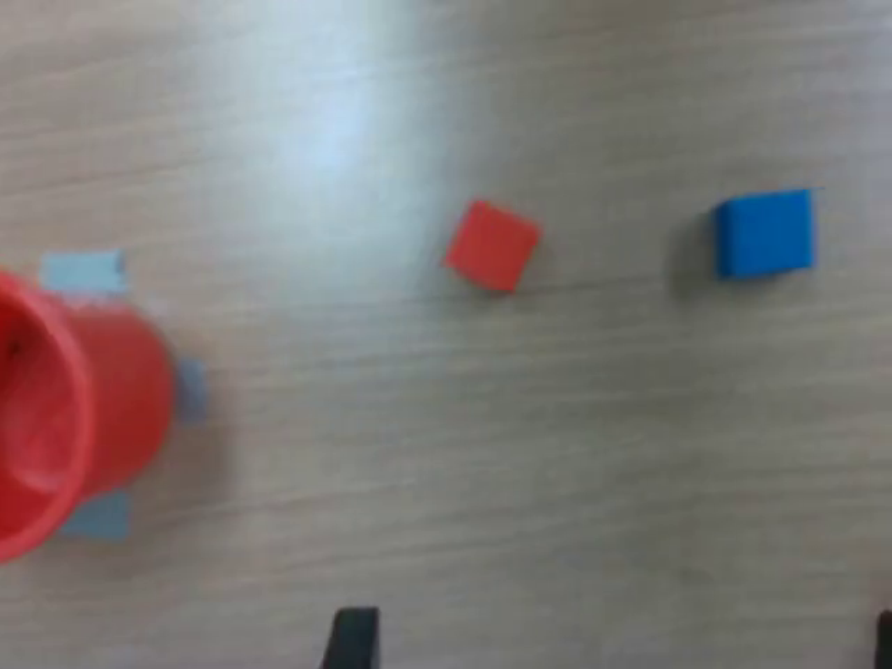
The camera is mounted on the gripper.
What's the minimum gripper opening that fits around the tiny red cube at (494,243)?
Approx. 2.6 cm

